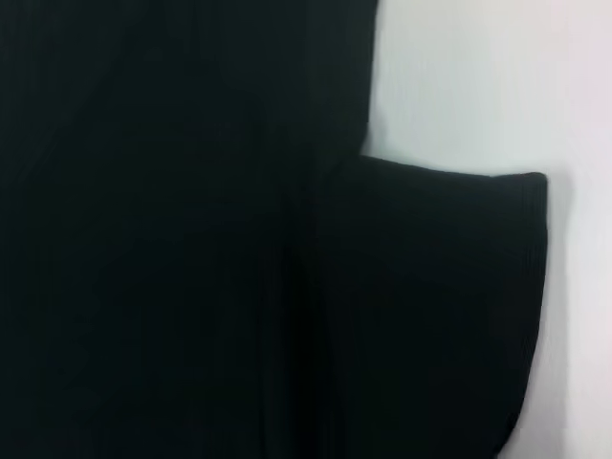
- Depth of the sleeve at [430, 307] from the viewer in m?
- Approximately 0.214 m.
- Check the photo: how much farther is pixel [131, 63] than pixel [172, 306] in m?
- 0.067 m, approximately.
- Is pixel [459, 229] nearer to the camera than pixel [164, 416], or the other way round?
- Pixel [459, 229] is the nearer one.
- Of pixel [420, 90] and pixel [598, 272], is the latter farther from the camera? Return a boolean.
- false
